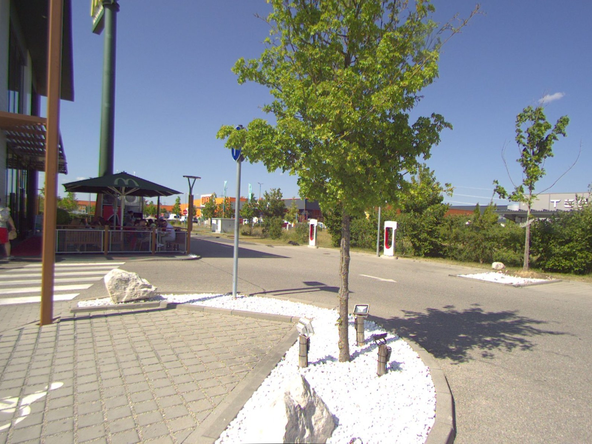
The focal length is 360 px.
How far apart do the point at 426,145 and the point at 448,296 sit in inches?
192

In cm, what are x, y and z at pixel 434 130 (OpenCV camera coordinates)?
(149, -95, 396)

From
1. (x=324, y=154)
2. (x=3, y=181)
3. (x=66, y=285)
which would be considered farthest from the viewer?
(x=3, y=181)

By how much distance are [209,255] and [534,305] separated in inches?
407

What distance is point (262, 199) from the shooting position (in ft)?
146

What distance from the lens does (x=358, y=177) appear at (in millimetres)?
3221

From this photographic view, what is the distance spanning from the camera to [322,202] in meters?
3.73

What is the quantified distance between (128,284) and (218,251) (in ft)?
33.6

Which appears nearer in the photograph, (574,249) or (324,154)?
(324,154)

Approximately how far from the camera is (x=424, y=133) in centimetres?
400

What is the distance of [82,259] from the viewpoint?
11308 millimetres

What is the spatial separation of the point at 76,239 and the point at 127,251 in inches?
66.3

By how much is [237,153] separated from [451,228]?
1664 cm

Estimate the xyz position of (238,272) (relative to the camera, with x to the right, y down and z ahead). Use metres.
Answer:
(-1.53, 1.29, 9.72)

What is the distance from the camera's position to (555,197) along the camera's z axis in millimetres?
67416

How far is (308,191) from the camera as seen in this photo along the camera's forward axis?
3.89m

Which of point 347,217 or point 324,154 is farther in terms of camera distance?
point 347,217

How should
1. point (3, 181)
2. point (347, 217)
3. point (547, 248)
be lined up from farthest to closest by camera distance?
1. point (547, 248)
2. point (3, 181)
3. point (347, 217)

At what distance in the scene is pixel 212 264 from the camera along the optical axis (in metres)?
11.2

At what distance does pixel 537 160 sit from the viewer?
48.0ft

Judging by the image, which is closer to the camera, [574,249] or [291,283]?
[291,283]

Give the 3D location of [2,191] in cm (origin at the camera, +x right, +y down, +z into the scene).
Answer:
(-1099, -109, 1343)

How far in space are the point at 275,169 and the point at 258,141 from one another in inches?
12.6
